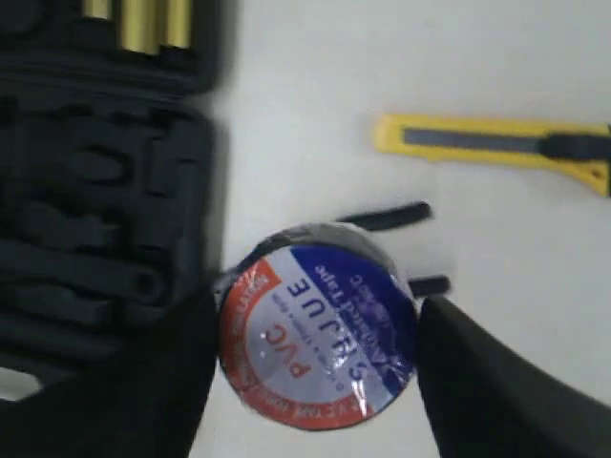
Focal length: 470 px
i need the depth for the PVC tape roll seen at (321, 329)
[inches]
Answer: about 4.6 in
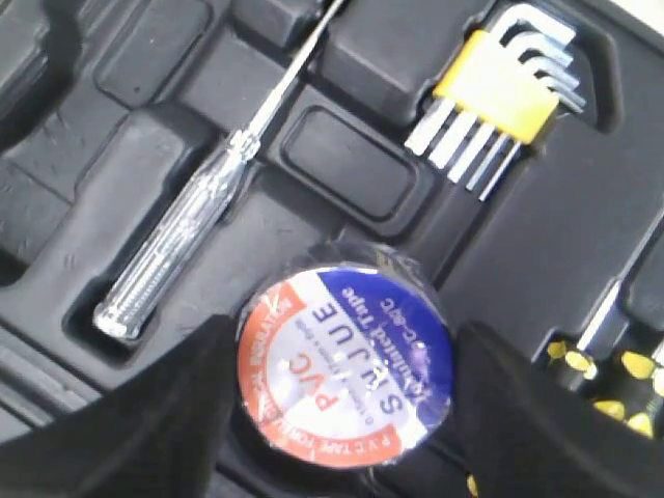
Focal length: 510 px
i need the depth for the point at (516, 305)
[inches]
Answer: about 6.0 in
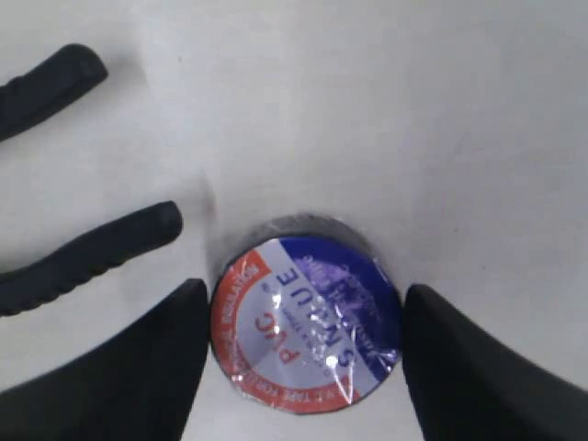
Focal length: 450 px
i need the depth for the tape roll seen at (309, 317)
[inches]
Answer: about 4.7 in
